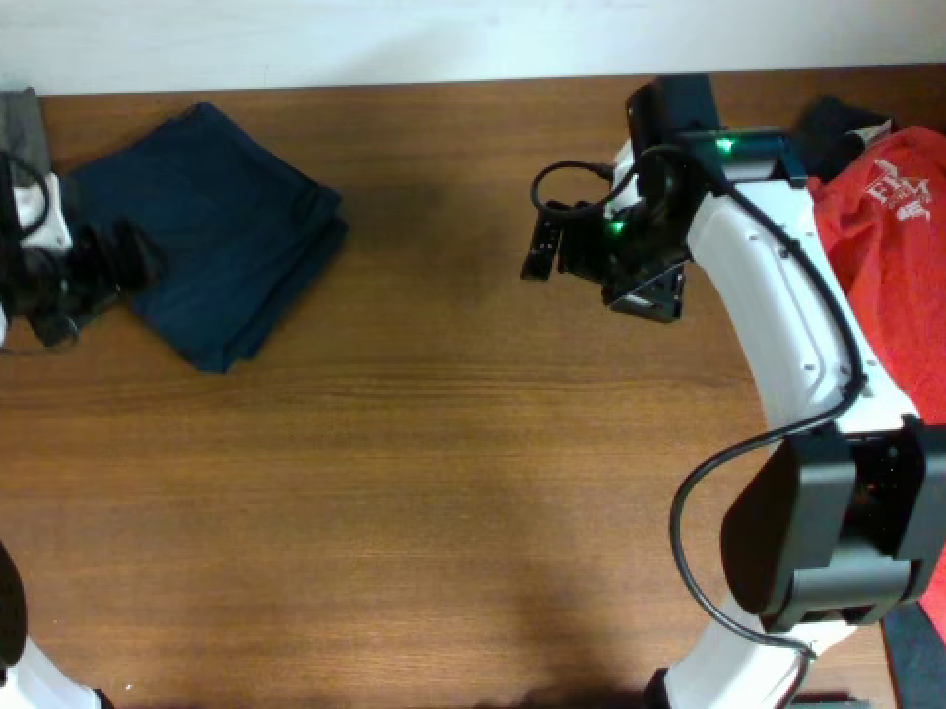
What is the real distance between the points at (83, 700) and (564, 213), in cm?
54.6
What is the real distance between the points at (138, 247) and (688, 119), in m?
0.451
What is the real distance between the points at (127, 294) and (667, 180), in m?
0.446
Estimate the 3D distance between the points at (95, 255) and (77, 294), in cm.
3.7
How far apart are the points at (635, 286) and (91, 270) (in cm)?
45.8
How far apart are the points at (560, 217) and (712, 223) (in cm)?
21.3
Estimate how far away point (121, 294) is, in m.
0.769
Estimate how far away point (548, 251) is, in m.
0.758
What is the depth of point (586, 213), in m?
0.752
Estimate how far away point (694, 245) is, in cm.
59.1
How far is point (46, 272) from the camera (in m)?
0.725
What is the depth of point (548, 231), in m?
0.762
